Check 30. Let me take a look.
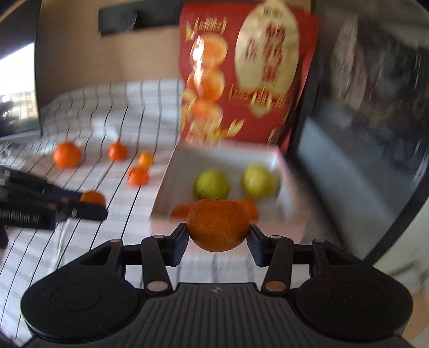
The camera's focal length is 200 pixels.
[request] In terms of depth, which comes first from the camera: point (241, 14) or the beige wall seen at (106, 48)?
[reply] Point (241, 14).
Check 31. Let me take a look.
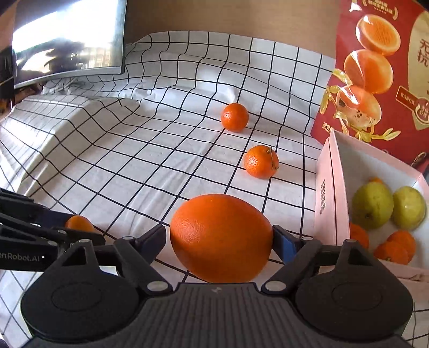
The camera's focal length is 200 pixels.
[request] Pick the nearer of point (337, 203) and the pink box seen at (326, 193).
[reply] Point (337, 203).
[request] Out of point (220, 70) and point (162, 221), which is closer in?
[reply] Point (162, 221).
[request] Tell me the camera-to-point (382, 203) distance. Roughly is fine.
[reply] 0.17m.
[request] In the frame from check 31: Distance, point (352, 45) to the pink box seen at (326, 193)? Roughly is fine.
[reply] 0.25m.
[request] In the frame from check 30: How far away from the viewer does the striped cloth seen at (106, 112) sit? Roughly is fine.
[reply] 0.45m.
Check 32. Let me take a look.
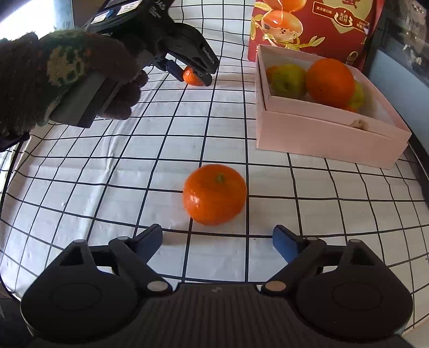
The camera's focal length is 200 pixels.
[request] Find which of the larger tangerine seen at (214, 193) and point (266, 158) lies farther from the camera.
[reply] Point (266, 158).
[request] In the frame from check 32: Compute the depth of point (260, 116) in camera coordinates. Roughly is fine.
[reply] 0.20m.
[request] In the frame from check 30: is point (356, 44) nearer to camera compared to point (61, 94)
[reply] Yes.
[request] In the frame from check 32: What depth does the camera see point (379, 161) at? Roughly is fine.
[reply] 0.20m.
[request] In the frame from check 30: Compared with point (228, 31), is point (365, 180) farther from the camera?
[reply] No.
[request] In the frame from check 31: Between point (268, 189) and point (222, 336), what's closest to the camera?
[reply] Point (222, 336).
